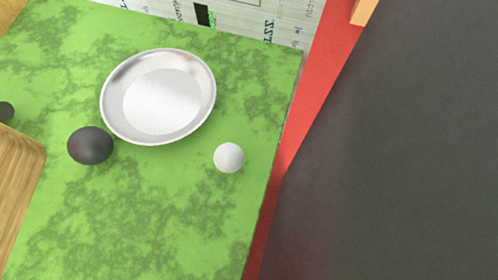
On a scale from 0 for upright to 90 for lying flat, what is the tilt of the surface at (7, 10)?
0°
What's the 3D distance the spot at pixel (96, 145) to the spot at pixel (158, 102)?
12 centimeters
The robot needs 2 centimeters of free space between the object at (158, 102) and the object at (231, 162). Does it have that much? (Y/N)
Y
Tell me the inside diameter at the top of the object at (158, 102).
18 centimeters
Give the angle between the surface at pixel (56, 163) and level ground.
0°
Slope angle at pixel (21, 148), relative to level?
90°
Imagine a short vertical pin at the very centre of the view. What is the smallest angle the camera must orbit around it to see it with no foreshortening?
67°
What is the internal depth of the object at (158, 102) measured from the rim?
2 centimeters
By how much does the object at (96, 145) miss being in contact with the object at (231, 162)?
15 centimeters
